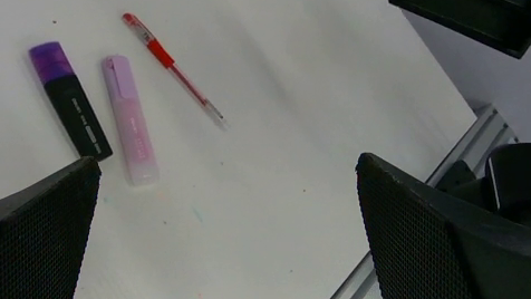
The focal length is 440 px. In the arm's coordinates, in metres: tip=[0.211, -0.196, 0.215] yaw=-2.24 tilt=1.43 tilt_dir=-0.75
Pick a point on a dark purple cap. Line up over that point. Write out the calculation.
Dark purple cap: at (48, 57)
Spot straight below the gripper: (78, 268)
Gap right in the image ≈ -0.054 m
Gap up in the image ≈ 0.154 m
Image right, in the arm's axes = (cos(yaw), sin(yaw)) = (cos(-2.24), sin(-2.24)) = (-0.620, -0.784)
Image up, in the arm's axes = (-sin(yaw), cos(yaw)) = (0.784, -0.620)
Move = gap right × image right + gap up × image up = -0.054 × (-0.620, -0.784) + 0.154 × (0.784, -0.620) = (0.154, -0.053) m
Target = tip + move = (0.211, -0.196) + (0.154, -0.053) = (0.365, -0.249) m
Length of the move = √(0.154² + (-0.053)²) = 0.163 m
Lined up before the move (within 0.02 m)? 0.163 ≥ 0.02, so no
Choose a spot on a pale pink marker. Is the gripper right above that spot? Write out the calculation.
Pale pink marker: at (137, 147)
Spot straight below the gripper: (78, 268)
Gap right in the image ≈ 0.030 m
Gap up in the image ≈ 0.096 m
Image right, in the arm's axes = (cos(yaw), sin(yaw)) = (cos(-2.24), sin(-2.24)) = (-0.620, -0.784)
Image up, in the arm's axes = (-sin(yaw), cos(yaw)) = (0.784, -0.620)
Move = gap right × image right + gap up × image up = 0.030 × (-0.620, -0.784) + 0.096 × (0.784, -0.620) = (0.057, -0.083) m
Target = tip + move = (0.211, -0.196) + (0.057, -0.083) = (0.268, -0.279) m
Length of the move = √(0.057² + (-0.083)²) = 0.101 m
Lined up (within 0.02 m)? 0.101 ≥ 0.02, so no
